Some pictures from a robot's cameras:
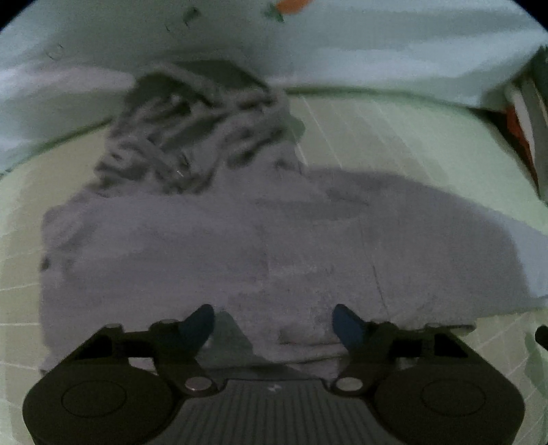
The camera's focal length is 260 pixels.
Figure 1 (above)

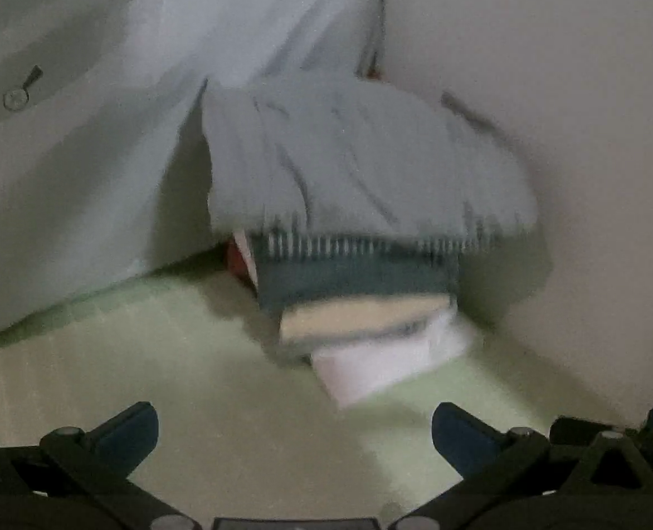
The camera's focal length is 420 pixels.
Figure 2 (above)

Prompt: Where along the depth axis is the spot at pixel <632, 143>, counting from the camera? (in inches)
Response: 14.0 in

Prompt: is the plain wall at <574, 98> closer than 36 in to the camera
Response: Yes

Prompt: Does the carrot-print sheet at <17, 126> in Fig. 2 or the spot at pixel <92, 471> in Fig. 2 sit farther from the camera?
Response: The carrot-print sheet at <17, 126> in Fig. 2

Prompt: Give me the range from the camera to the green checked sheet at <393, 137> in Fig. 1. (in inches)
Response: 12.2 in

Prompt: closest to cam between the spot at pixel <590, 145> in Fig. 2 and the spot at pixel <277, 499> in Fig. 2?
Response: The spot at pixel <277, 499> in Fig. 2

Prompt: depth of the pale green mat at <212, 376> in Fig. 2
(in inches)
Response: 16.5 in

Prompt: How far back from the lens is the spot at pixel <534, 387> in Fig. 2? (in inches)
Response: 18.2 in

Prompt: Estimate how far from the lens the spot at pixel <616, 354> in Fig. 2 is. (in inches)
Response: 16.6 in

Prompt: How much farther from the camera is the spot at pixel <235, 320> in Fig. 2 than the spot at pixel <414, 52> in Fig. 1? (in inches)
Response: 9.4 in

